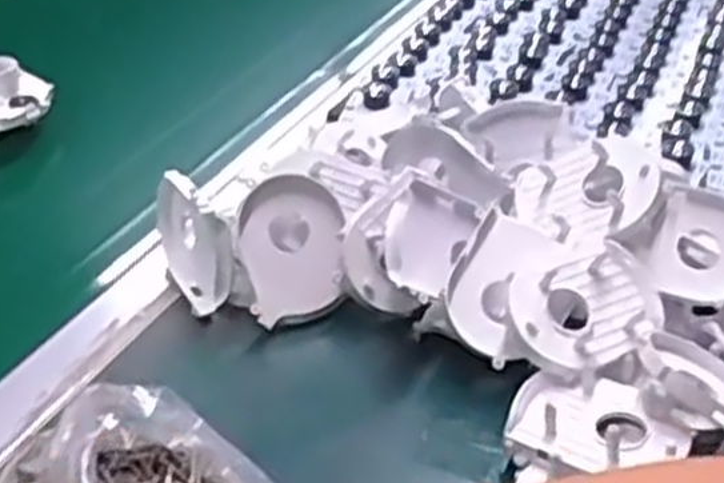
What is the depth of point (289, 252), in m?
0.580
